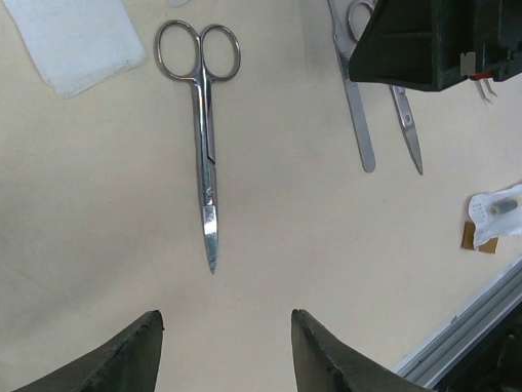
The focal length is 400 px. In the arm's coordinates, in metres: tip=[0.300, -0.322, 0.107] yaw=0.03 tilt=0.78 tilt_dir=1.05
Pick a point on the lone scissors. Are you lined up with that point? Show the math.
Lone scissors: pixel (204, 154)
Going straight down, the gripper lands at: (159, 264)
Error right in the picture ~ 0.027 m
Error up in the picture ~ 0.061 m
Picture right, in the arm's axes = (cos(yaw), sin(yaw)) = (cos(0.03), sin(0.03)) = (1.000, 0.030)
Picture up, in the arm's axes = (-sin(yaw), cos(yaw)) = (-0.030, 1.000)
Move = error right * picture right + error up * picture up = 0.027 * (1.000, 0.030) + 0.061 * (-0.030, 1.000) = (0.025, 0.062) m
New position = tip + move = (0.300, -0.322) + (0.025, 0.062) = (0.325, -0.260) m
Distance to move = sqrt(0.025**2 + 0.062**2) = 0.067 m
Lined up (within 0.02 m)? 0.067 >= 0.02, so no
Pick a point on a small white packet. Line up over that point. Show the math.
Small white packet: pixel (505, 208)
Going straight down, the gripper lands at: (159, 264)
Error right in the picture ~ 0.333 m
Error up in the picture ~ 0.018 m
Picture right, in the arm's axes = (cos(yaw), sin(yaw)) = (cos(0.03), sin(0.03)) = (1.000, 0.030)
Picture up, in the arm's axes = (-sin(yaw), cos(yaw)) = (-0.030, 1.000)
Move = error right * picture right + error up * picture up = 0.333 * (1.000, 0.030) + 0.018 * (-0.030, 1.000) = (0.332, 0.028) m
New position = tip + move = (0.300, -0.322) + (0.332, 0.028) = (0.632, -0.294) m
Distance to move = sqrt(0.332**2 + 0.028**2) = 0.333 m
Lined up already (within 0.02 m)? 0.333 >= 0.02, so no
